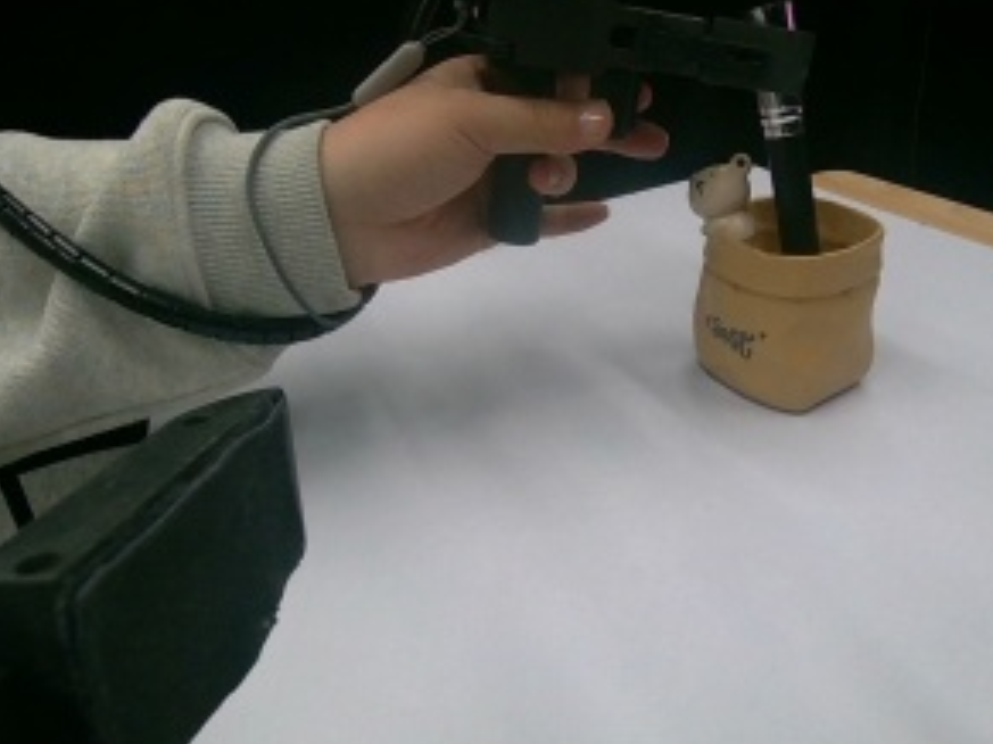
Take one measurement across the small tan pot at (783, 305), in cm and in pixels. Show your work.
True size ≈ 7.6 cm
Edge pixels: (698, 296), (872, 311)
Size in the image = √((872 − 698)² + (311 − 296)²) = 175 px
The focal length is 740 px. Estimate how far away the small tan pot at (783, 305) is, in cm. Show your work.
Distance = focal length × true size / size in the image = 740 × 7.6 / 175 = 32.1 cm
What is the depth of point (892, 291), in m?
0.434
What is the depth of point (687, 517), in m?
0.281
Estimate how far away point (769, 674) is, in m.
0.220
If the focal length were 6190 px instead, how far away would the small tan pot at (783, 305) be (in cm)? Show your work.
Distance = focal length × true size / size in the image = 6190 × 7.6 / 175 = 268.8 cm
